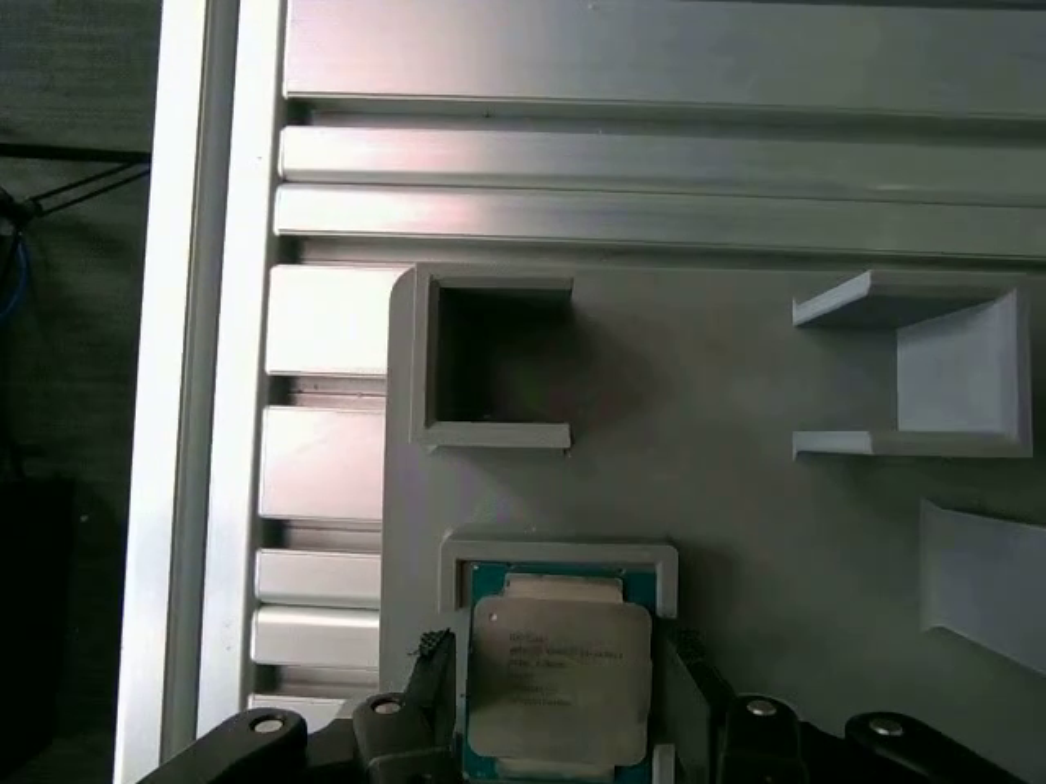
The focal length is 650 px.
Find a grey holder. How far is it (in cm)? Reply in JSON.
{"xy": [960, 325], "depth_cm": 14.4}
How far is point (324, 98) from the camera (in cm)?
18.5
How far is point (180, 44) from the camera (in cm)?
18.5
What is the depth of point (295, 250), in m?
0.186
